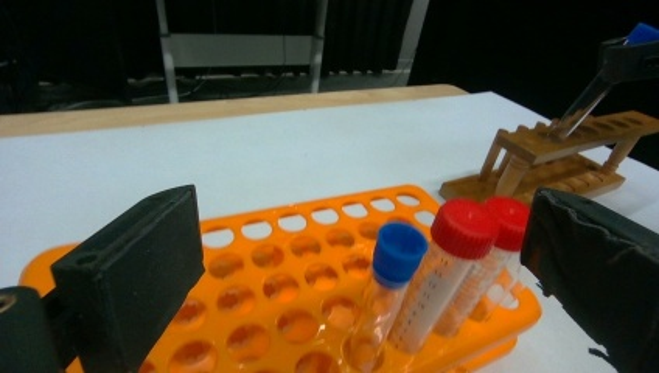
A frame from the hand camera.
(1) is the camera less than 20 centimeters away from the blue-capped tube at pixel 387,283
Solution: yes
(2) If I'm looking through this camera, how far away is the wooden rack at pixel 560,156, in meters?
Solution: ~0.271 meters
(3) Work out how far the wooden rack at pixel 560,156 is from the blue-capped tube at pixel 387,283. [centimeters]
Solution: ~23.9 centimeters
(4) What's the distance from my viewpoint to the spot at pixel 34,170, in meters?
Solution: ~0.288 meters
